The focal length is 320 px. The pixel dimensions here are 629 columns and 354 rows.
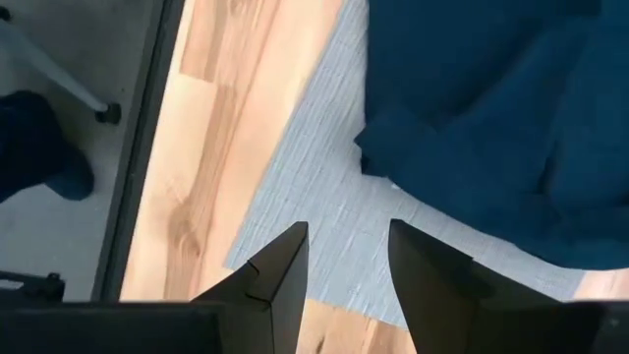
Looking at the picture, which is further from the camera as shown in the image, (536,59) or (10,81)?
(10,81)

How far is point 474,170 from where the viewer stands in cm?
29.9

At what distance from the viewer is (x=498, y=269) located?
1.080ft

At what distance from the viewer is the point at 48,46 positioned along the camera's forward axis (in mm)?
874

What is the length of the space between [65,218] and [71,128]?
31.7 centimetres

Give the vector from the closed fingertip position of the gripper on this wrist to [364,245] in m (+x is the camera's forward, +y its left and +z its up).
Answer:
(0.186, -0.034, -0.044)

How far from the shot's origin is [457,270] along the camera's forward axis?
68mm

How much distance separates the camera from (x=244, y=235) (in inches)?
10.77

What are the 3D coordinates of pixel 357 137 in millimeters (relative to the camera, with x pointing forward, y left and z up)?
(251, -33, 33)

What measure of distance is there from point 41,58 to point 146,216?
86.3 cm

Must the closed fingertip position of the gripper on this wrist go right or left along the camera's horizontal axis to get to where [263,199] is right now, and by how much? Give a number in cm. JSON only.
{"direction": "left", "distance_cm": 5.5}

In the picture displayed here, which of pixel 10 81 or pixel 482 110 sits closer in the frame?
pixel 482 110

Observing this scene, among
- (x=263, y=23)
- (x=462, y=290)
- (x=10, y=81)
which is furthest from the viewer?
(x=10, y=81)

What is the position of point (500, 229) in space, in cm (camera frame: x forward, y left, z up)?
(31.6, -18.5, -5.1)

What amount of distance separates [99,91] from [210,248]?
89.5cm

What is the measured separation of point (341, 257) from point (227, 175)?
0.415 ft

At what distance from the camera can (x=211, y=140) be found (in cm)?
25.5

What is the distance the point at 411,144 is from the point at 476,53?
4.17 inches

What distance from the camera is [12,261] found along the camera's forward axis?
1.05 metres

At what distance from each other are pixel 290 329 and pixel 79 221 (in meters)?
1.29

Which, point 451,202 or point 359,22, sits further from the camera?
point 451,202

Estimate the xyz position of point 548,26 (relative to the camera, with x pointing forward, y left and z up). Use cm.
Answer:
(28.4, -21.1, 13.8)

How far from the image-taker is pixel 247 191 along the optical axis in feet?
0.88

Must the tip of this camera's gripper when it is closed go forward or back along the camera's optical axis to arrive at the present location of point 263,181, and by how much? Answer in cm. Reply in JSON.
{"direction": "forward", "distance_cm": 15.9}

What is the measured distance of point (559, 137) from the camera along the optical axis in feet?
1.02

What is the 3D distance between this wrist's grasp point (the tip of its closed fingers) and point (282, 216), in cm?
17.3

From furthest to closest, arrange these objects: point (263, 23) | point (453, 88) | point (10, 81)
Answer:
point (10, 81) > point (453, 88) > point (263, 23)
